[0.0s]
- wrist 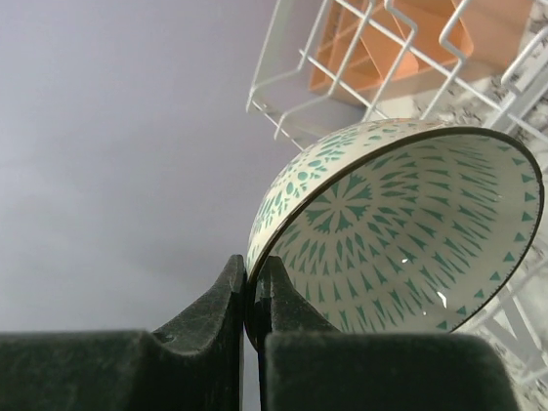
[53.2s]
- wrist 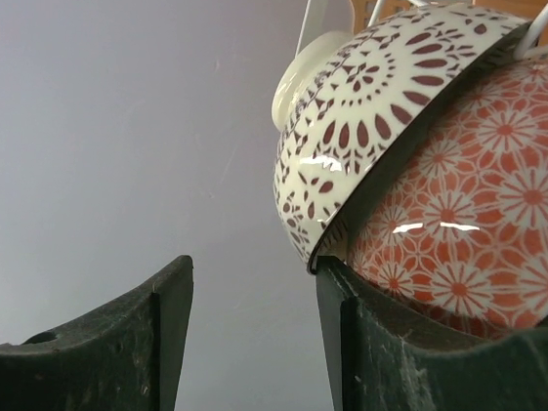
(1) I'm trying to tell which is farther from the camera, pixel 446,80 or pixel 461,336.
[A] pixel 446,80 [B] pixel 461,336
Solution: A
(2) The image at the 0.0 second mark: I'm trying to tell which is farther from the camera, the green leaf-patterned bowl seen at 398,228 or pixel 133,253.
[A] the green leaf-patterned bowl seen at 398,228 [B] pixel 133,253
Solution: B
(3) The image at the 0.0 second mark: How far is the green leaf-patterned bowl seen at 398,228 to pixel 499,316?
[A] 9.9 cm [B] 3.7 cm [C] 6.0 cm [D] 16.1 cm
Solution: D
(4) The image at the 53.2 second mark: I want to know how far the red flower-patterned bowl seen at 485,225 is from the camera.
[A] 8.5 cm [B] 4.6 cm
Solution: A
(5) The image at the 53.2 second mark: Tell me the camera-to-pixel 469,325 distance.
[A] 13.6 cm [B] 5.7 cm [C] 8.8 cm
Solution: C
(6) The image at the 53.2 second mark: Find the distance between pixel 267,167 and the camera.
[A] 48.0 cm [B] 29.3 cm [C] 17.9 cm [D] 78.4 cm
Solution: A
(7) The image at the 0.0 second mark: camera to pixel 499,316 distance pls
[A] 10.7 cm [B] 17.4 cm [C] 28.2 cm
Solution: C
